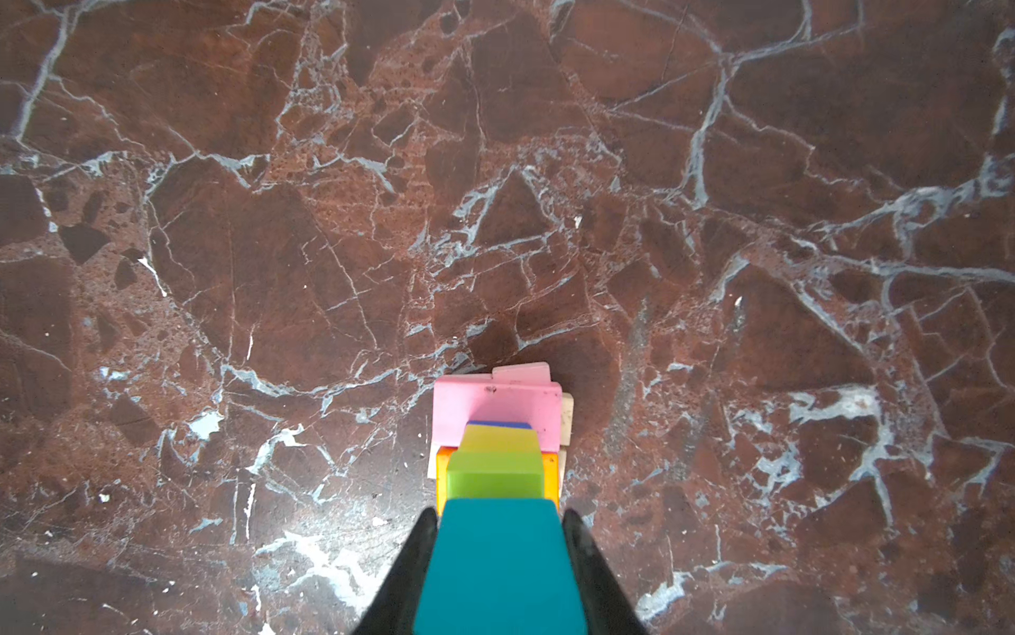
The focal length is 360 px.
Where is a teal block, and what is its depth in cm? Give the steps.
Location: (467, 598)
Edge pixels: (428, 567), (570, 567)
Size in pixels = 570 - 428 = 142 px
Actual size ~ 2.9 cm
Depth = focal length * actual size / size in pixels = 360 * 2.9 / 142 = 7.4 cm
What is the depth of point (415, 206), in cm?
21.4
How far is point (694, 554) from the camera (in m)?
0.21
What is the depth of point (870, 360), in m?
0.21
